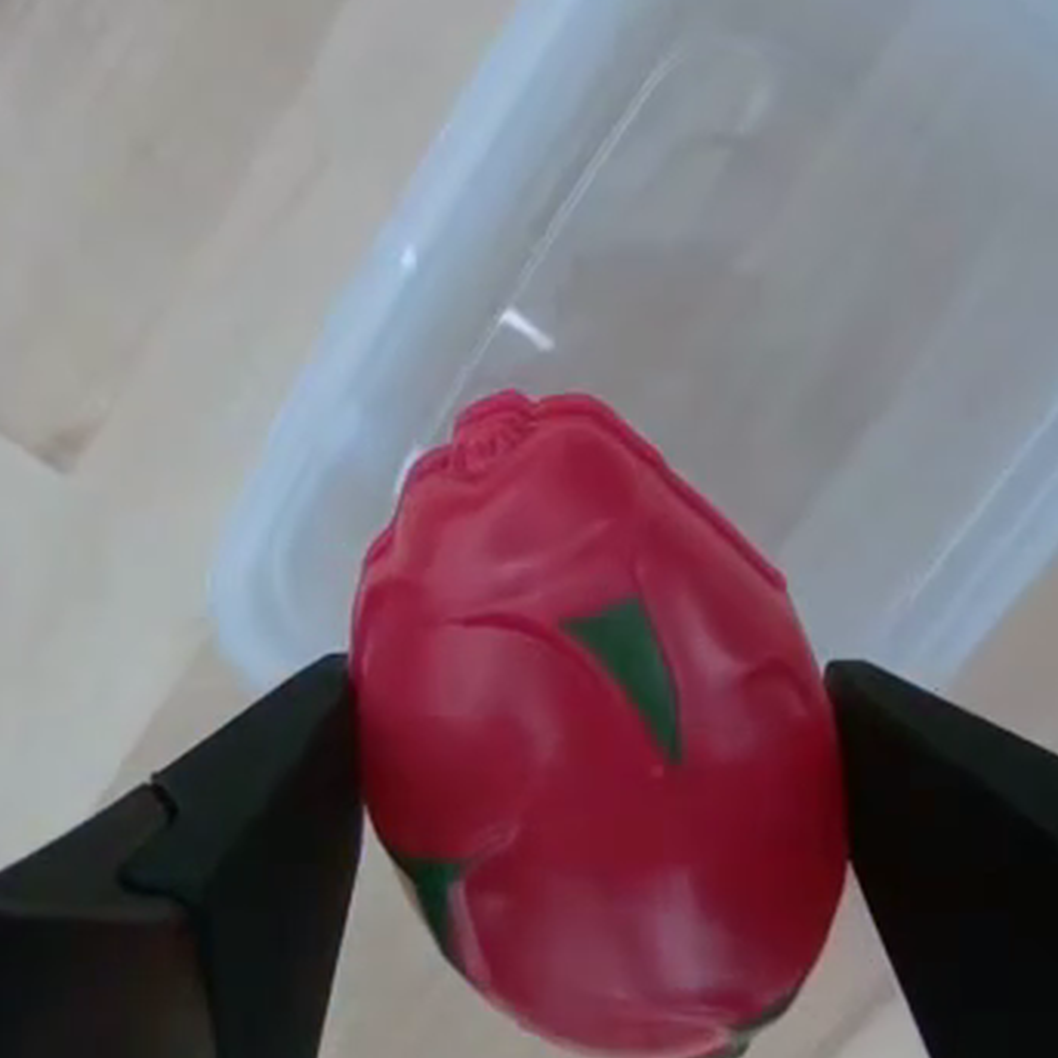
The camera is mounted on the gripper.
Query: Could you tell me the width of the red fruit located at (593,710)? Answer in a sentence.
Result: The span of the red fruit located at (593,710) from edge to edge is 2.2 inches.
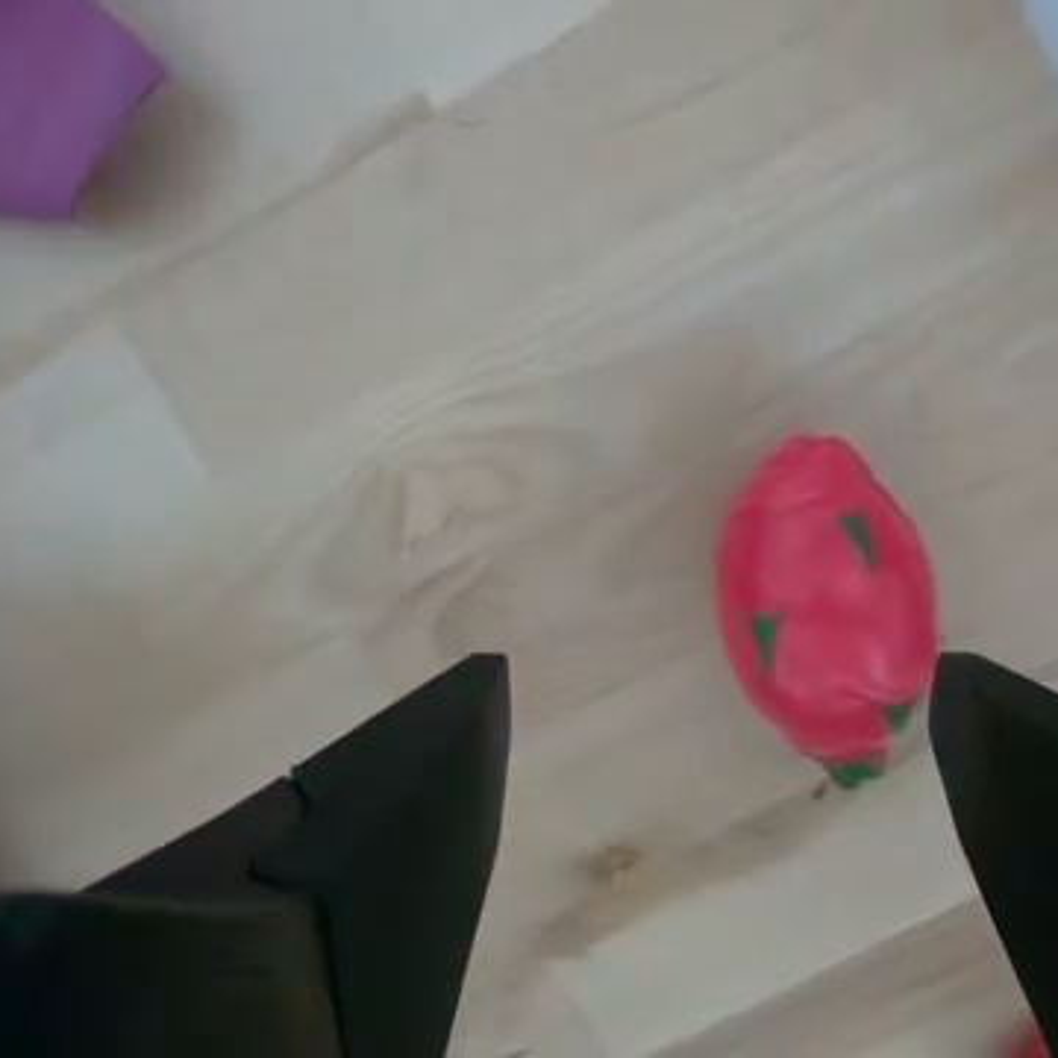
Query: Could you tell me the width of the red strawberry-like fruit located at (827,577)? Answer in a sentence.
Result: The span of the red strawberry-like fruit located at (827,577) from edge to edge is 1.9 inches.
